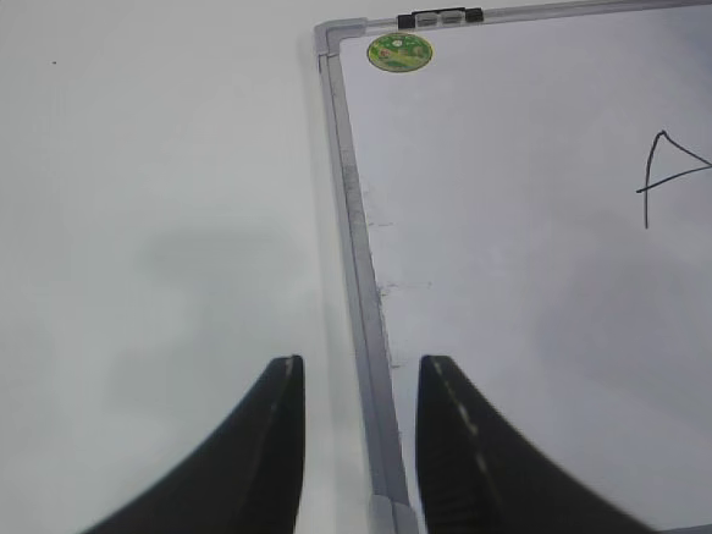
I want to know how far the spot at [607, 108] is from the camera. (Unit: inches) about 17.5 inches
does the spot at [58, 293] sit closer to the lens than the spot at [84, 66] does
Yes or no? yes
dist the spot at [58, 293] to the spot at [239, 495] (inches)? about 13.1 inches
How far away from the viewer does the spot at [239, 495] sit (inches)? about 2.9 inches
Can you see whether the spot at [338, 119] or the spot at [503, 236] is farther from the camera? the spot at [338, 119]
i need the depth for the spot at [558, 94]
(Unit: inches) about 17.9 inches
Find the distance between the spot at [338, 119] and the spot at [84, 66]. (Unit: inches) about 8.9 inches
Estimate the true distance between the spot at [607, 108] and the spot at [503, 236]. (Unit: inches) about 5.9 inches
